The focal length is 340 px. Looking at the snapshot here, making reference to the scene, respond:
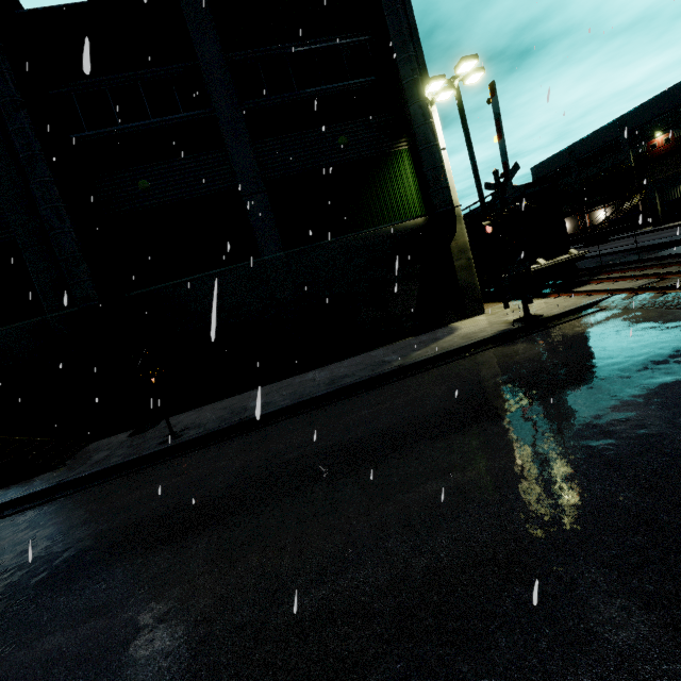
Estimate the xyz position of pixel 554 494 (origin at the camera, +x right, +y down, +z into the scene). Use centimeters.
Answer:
(251, 180, 399)

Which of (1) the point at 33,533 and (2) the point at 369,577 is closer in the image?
(2) the point at 369,577

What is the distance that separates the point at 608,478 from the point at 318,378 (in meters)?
9.39

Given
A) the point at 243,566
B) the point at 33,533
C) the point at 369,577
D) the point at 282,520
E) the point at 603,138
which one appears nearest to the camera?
the point at 369,577

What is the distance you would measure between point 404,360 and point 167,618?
8941 mm

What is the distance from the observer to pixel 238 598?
3836 millimetres

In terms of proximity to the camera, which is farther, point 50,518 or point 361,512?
point 50,518

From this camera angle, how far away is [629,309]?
10570 mm

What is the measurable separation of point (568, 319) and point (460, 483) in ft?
29.9

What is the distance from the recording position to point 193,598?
4.04 m

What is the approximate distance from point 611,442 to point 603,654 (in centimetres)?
299

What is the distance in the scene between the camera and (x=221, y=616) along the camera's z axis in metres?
3.66

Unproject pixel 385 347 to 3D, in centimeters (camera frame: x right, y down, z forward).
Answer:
(194, 30, 1463)

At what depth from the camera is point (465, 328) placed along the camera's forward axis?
13.7 m

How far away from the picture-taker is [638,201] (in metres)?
42.0

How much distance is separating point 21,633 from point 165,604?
79.6 inches

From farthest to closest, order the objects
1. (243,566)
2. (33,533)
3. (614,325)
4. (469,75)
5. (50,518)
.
(469,75)
(614,325)
(50,518)
(33,533)
(243,566)

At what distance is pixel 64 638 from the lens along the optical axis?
157 inches

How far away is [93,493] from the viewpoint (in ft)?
27.7

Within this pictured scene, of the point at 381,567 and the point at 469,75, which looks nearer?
the point at 381,567

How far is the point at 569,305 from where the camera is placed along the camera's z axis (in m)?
12.2

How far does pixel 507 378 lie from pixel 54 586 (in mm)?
9060

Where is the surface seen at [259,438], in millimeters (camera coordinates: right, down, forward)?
(-2101, 2541, 8789)
